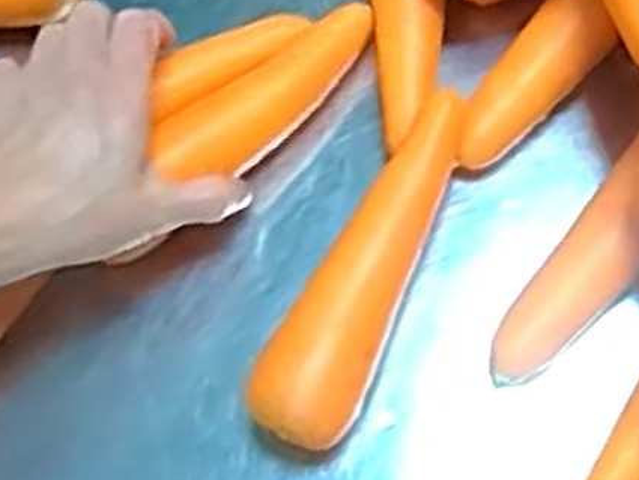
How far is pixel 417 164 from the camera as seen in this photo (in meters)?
0.530

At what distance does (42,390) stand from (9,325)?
1.42 inches

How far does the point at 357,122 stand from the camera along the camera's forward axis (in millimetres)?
593

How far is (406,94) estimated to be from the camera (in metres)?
0.560

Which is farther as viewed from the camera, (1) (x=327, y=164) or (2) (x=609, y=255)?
(1) (x=327, y=164)

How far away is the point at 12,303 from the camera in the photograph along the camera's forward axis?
54.3 centimetres

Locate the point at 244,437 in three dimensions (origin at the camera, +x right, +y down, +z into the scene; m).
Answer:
(-0.033, 0.089, 0.533)

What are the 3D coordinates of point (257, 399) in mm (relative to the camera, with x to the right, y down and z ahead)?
(-25, 67, 497)

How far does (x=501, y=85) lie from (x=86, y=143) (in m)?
0.192

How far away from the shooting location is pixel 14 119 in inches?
20.06

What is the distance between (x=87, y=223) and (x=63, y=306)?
0.293 ft

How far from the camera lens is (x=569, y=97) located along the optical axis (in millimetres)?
582

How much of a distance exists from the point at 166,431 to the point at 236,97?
0.162 metres

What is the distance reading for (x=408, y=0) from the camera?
572 millimetres

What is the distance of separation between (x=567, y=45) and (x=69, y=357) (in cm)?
27.8

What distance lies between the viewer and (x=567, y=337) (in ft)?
1.711

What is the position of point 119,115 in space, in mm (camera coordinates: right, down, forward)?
(-83, -52, 511)

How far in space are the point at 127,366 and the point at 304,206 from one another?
113 millimetres

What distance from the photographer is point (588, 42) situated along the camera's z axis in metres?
0.552
